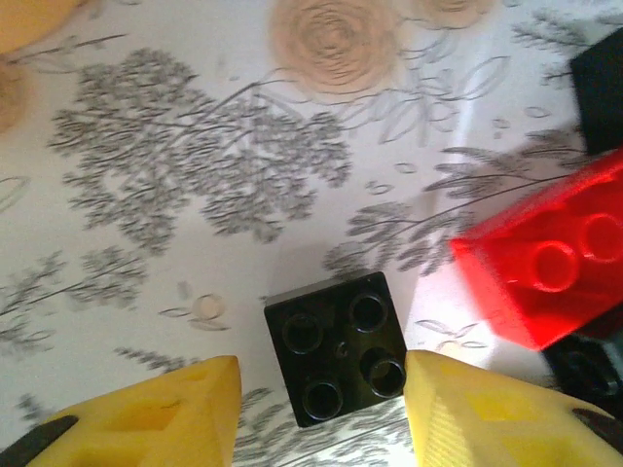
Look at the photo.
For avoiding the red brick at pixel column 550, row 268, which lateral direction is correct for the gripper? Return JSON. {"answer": "left"}
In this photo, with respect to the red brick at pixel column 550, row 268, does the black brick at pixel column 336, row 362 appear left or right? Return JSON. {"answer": "left"}
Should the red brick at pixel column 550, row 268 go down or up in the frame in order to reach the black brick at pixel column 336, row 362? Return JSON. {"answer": "down"}
